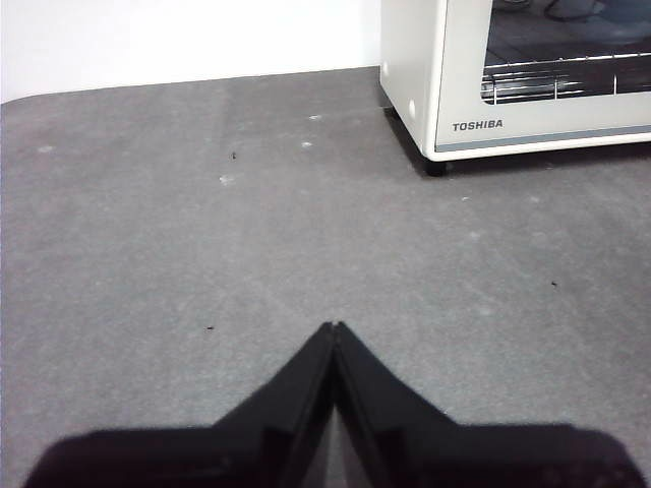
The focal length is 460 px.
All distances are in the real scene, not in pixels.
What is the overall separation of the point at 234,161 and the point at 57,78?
381 millimetres

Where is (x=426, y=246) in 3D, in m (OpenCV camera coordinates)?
(0.068, 0.001, 0.335)

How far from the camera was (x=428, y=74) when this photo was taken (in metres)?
0.35

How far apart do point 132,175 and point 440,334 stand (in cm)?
33.6

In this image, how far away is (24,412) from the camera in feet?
0.78

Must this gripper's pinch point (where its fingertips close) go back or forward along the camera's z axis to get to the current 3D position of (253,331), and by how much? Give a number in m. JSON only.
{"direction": "forward", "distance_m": 0.152}

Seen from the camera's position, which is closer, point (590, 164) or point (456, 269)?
point (456, 269)

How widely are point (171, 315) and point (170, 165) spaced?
0.22 metres

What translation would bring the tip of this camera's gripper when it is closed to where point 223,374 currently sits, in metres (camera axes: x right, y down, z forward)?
(-0.061, 0.041, 0.128)

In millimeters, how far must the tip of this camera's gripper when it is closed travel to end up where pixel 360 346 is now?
14

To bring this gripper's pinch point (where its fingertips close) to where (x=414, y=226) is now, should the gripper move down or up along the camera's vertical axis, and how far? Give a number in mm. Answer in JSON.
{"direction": "up", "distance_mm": 44}

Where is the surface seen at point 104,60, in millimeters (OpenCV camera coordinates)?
(-321, -259, 652)

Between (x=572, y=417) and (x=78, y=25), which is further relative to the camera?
(x=78, y=25)

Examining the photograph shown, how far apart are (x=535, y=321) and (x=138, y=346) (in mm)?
232

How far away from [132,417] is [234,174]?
25.9 cm

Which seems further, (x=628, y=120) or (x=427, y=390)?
(x=628, y=120)

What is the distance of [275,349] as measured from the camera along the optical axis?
264 millimetres

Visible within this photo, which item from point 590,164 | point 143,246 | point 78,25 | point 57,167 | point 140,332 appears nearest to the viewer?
point 140,332

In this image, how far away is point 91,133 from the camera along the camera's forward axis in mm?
539

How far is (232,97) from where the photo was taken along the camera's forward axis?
62.1cm

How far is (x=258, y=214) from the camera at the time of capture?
0.38 meters

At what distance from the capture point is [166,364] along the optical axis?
25.9cm

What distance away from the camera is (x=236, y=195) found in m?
0.41

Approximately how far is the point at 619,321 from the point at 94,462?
0.951 ft

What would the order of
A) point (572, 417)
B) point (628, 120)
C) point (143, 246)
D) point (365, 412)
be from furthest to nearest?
1. point (628, 120)
2. point (143, 246)
3. point (572, 417)
4. point (365, 412)

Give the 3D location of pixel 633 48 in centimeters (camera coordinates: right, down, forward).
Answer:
(22.7, -14.9, 35.0)

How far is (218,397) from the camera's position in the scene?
0.787 ft
